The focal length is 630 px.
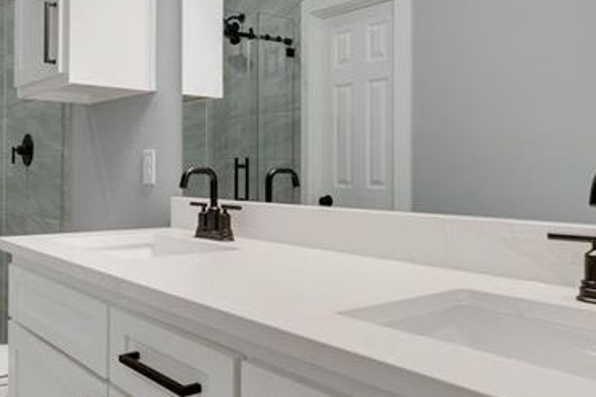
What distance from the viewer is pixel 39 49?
76.8 inches

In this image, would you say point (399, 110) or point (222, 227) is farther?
point (222, 227)

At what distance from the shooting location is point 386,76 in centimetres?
130

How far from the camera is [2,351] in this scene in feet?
6.93

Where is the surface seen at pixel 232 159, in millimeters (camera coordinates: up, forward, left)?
(109, 1742, 194)

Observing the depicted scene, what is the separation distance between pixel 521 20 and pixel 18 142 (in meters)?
2.46

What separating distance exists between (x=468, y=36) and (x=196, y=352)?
74cm

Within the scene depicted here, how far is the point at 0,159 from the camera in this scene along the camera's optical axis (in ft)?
9.40

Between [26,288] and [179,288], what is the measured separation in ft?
2.23

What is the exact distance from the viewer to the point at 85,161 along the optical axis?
2452mm

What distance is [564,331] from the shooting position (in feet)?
2.91

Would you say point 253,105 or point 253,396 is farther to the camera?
point 253,105

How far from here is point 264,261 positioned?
1244 millimetres

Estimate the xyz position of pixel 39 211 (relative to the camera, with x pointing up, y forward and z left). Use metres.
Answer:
(-0.06, 2.80, 1.22)

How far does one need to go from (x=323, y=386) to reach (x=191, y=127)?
132 centimetres

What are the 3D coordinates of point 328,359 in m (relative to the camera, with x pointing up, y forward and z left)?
(-0.16, 0.64, -0.03)

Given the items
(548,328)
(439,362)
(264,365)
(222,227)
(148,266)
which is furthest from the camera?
(222,227)

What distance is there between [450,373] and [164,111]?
1.59 m

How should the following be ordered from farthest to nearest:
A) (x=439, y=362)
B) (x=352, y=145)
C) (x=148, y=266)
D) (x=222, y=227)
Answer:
(x=222, y=227) → (x=352, y=145) → (x=148, y=266) → (x=439, y=362)

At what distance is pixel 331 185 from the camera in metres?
1.43

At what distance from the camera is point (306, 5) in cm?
148

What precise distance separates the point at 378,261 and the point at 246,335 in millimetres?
586

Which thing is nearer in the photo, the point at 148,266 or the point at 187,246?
the point at 148,266
